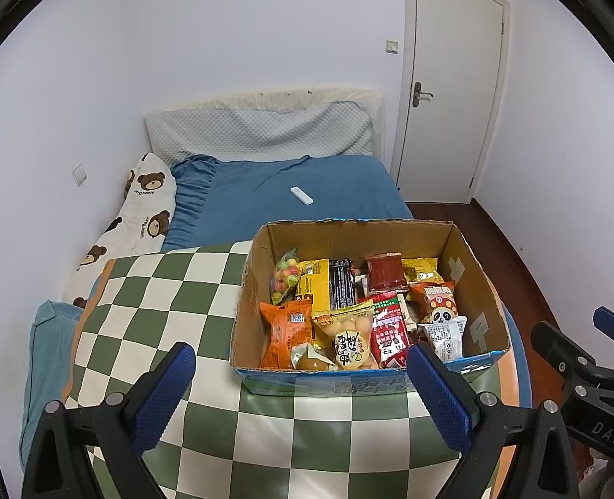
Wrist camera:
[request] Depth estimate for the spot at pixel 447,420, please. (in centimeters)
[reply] Around 6.5 cm.
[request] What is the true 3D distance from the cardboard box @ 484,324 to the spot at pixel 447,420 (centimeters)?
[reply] ~30.7 cm
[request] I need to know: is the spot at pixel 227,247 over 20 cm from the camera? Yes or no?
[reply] yes
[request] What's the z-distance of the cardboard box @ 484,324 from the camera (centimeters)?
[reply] About 29.2 cm from the camera.
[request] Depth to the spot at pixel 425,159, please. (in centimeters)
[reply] It's 175.0 cm away.
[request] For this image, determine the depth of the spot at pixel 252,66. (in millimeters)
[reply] It's roughly 1224 mm from the lens.
